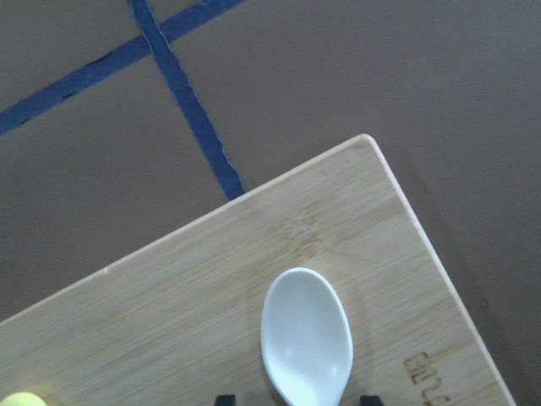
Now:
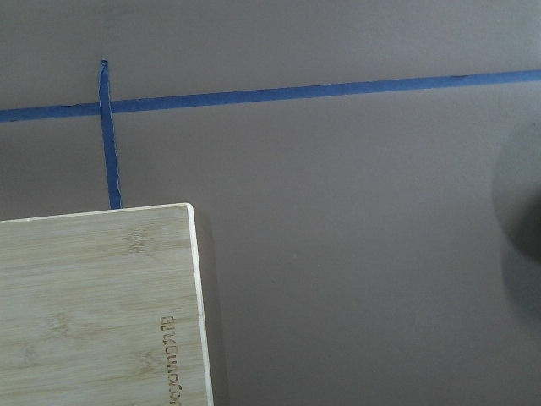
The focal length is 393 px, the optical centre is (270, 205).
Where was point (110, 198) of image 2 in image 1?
[222, 184]
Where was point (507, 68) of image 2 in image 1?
out of view
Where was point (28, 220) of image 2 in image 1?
[106, 270]
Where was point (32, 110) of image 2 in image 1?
[46, 92]
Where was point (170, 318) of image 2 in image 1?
[422, 356]
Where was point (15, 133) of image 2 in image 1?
[35, 139]
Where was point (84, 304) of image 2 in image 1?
[256, 383]
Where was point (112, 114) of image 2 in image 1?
[171, 44]
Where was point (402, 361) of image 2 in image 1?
out of view
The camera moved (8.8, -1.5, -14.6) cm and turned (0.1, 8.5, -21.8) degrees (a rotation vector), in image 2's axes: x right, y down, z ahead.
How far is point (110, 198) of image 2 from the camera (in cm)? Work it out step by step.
Same point in image 1: (222, 184)
Lens distortion: small
With the camera's turn undone = (222, 184) rotated by (-0.1, -8.5, 21.8) degrees = (174, 156)
Parallax in x = 174 - 110 = 64 px
Pixels from centre = 174 - 270 = -96 px
Depth = (focal length * move right - pixels from centre * move ahead) / parallax = (393 * 8.8 - (-96) * (-14.6)) / 64 = (3458.4 - 1401.6) / 64 = 2056.8 / 64 = 32.1 cm
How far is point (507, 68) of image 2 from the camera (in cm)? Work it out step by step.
Same point in image 1: out of view, so can't triangulate
Depth by eye ~ 35.1 cm
